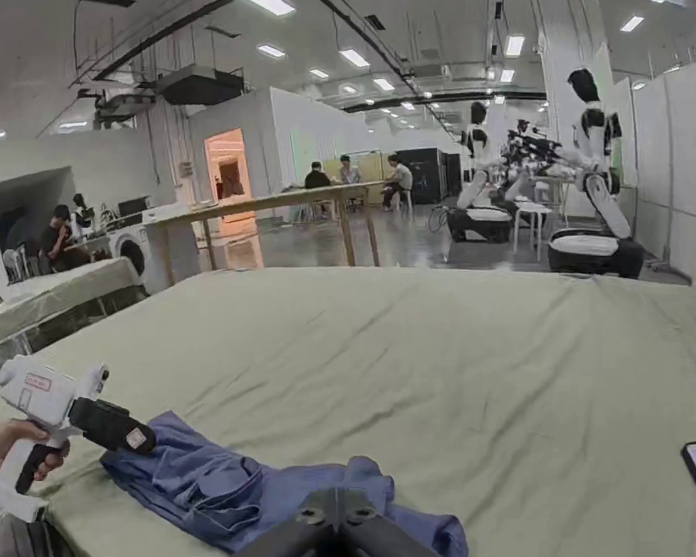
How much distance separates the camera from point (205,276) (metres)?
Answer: ~1.54 m
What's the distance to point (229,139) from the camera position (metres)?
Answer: ~7.49 m
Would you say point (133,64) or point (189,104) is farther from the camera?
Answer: point (189,104)
